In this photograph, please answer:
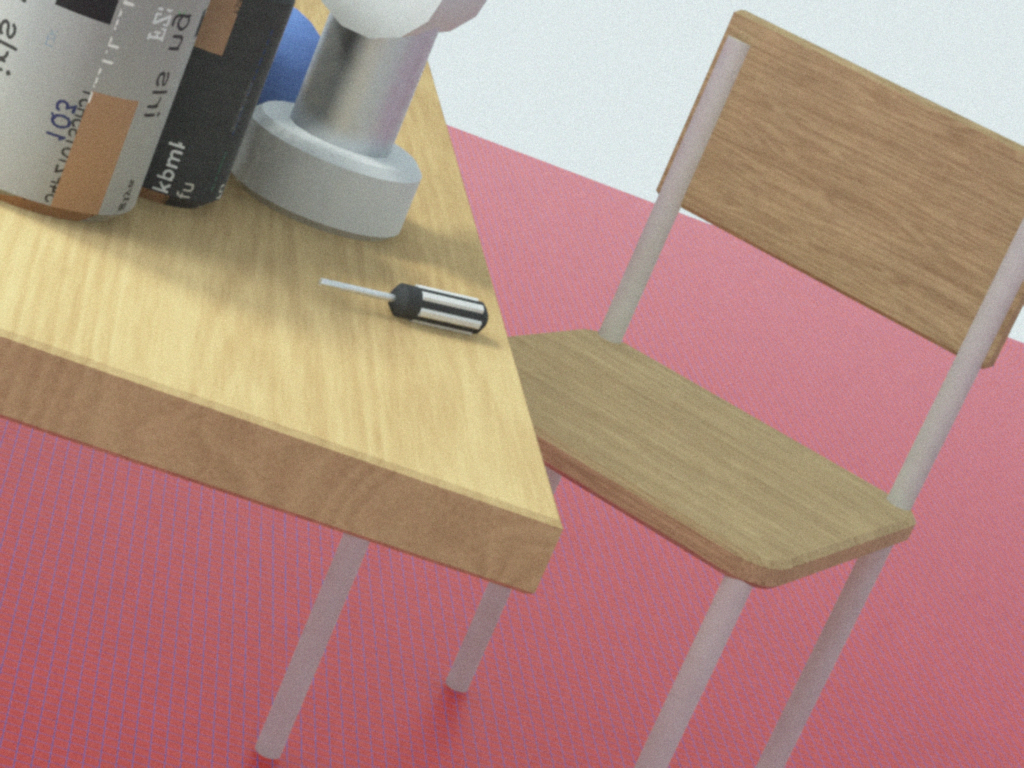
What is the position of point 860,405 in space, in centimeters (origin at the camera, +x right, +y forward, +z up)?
(70.7, 475.4, -4.4)

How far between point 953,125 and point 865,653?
1.199 metres

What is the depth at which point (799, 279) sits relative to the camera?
18.576 feet

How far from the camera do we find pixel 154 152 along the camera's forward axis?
3.156 ft

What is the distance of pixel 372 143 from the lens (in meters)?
1.043

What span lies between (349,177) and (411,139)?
0.260 m

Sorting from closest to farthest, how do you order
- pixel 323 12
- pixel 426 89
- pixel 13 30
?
pixel 13 30 → pixel 426 89 → pixel 323 12

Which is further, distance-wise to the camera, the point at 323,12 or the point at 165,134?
the point at 323,12

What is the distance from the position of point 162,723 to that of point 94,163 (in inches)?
61.61

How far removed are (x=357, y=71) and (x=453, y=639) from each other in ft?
6.215

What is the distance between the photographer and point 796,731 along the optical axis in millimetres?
2530

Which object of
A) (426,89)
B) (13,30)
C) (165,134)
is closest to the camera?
(13,30)

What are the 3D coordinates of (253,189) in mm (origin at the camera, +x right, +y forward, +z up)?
(-114, 1037, 86)

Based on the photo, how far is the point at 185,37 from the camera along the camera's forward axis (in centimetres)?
89.8

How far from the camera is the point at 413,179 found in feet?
3.453

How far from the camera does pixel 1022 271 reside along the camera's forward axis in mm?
2373

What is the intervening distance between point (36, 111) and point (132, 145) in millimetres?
42

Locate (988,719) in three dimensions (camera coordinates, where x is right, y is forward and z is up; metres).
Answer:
(0.683, 3.356, -0.481)

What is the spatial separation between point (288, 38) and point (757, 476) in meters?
1.319

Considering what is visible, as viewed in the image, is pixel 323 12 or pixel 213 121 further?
pixel 323 12

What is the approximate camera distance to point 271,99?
1.109 m

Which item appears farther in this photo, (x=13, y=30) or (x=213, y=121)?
(x=213, y=121)

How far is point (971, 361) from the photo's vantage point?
7.878ft
